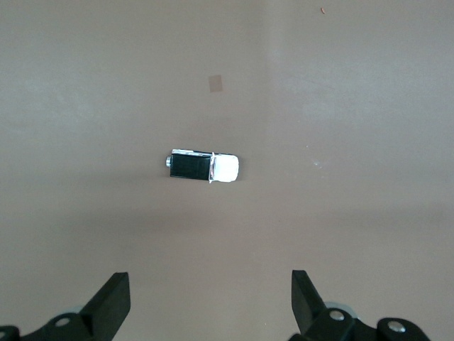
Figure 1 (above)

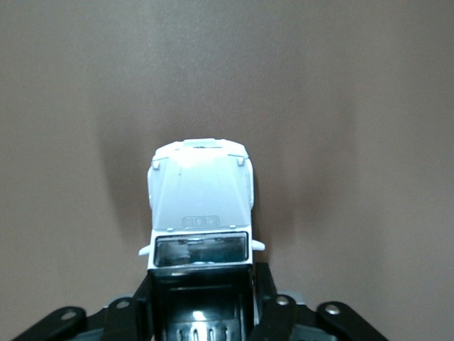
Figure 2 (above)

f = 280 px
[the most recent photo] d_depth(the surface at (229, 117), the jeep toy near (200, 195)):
27 mm
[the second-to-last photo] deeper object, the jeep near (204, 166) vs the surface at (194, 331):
the surface at (194, 331)
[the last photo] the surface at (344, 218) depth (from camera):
162 mm
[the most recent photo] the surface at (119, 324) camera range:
96 mm
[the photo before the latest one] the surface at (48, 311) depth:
593 mm
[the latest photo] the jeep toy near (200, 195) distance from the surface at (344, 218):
90 mm
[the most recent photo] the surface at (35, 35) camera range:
146 mm
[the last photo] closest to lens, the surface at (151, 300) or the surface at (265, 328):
the surface at (265, 328)
